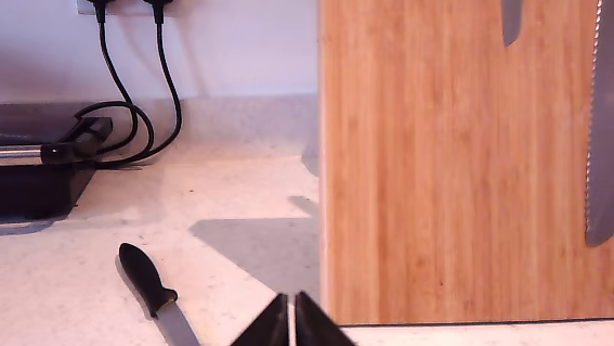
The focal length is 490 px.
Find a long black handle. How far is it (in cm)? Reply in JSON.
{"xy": [141, 270], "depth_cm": 41.9}
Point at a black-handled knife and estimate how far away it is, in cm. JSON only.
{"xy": [160, 298], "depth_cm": 38.1}
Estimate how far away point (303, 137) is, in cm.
81.5
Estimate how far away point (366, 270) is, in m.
0.361
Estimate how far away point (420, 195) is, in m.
0.362
